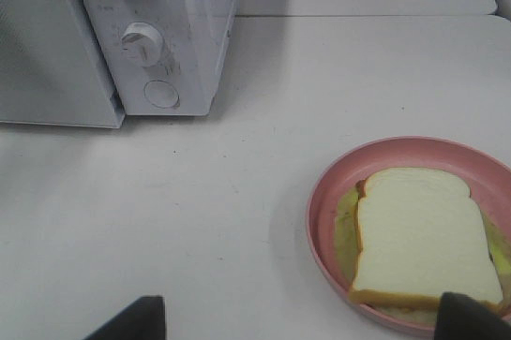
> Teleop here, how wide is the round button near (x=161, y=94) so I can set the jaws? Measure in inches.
About 1.4 inches across.
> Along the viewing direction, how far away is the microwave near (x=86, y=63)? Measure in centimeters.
Somewhere near 47.3 centimeters.
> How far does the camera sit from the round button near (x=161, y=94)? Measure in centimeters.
50.0 centimeters, roughly.
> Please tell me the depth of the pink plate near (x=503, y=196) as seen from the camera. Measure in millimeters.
Estimated at 436 millimeters.
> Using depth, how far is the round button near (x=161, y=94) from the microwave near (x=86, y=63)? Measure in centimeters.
The distance is about 7.6 centimeters.
